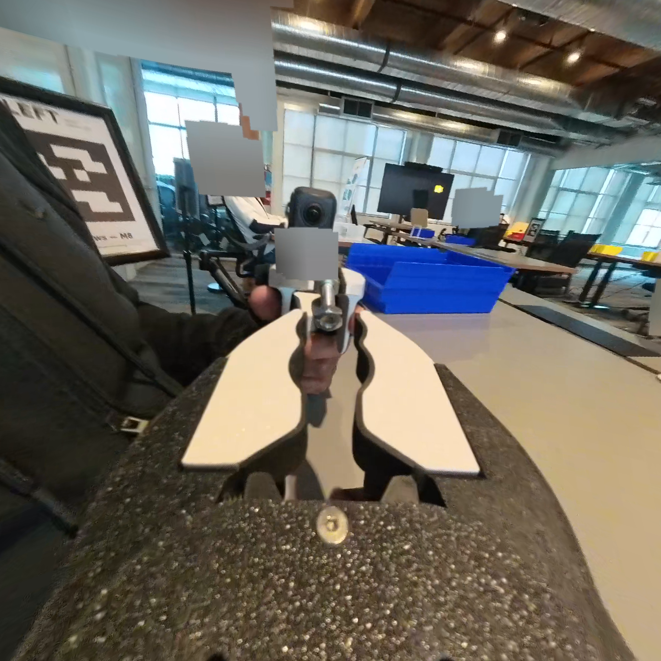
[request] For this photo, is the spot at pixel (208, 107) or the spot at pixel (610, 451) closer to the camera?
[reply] the spot at pixel (610, 451)
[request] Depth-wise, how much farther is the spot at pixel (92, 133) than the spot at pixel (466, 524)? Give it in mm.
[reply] 496 millimetres
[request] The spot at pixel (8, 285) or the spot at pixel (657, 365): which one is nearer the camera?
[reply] the spot at pixel (8, 285)
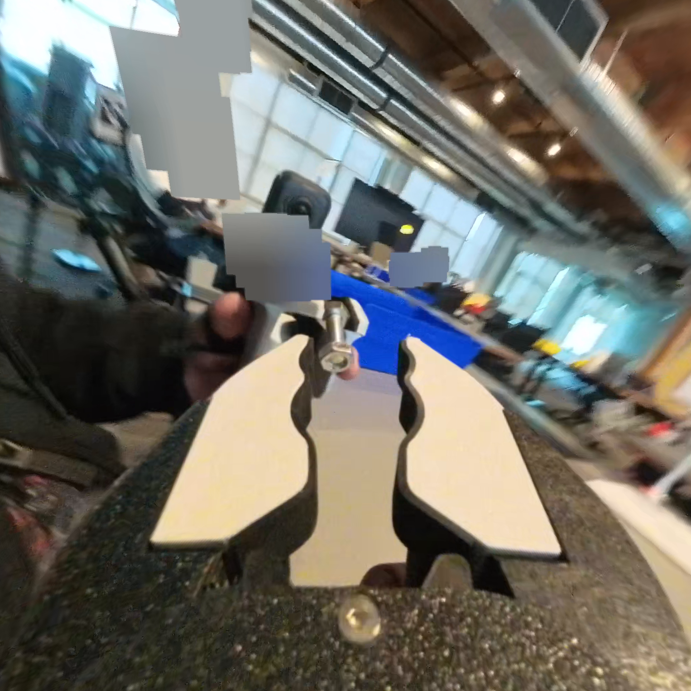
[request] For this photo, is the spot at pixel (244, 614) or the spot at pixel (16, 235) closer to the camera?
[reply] the spot at pixel (244, 614)
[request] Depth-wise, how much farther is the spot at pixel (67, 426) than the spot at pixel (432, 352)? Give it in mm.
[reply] 53 millimetres
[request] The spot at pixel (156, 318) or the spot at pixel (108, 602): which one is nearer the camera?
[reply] the spot at pixel (108, 602)
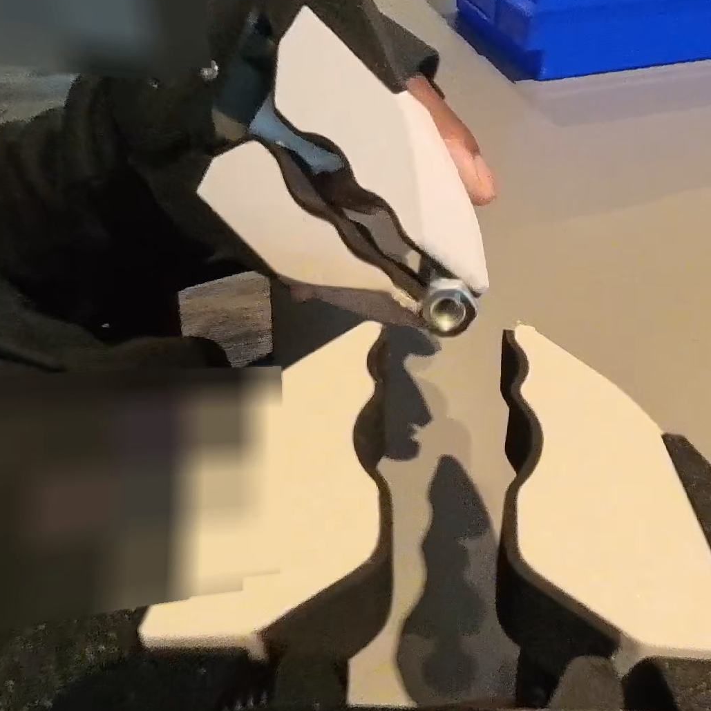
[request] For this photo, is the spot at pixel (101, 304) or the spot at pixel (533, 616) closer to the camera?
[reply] the spot at pixel (533, 616)
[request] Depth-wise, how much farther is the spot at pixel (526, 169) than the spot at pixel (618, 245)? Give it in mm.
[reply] 59 millimetres
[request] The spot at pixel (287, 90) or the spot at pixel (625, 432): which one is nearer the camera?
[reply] the spot at pixel (625, 432)
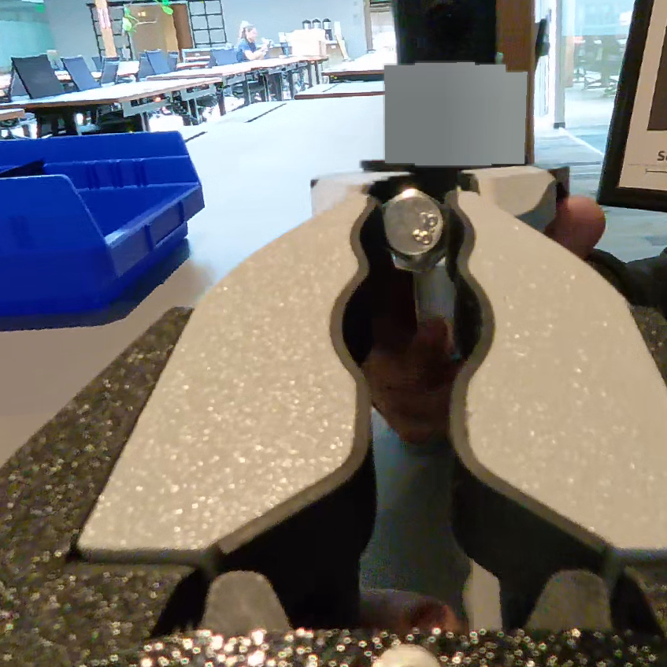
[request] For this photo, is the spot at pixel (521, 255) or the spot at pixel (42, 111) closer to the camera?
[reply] the spot at pixel (521, 255)
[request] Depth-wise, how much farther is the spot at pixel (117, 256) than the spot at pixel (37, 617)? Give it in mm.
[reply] 403 millimetres
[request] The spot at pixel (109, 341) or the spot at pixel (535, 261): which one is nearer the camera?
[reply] the spot at pixel (535, 261)
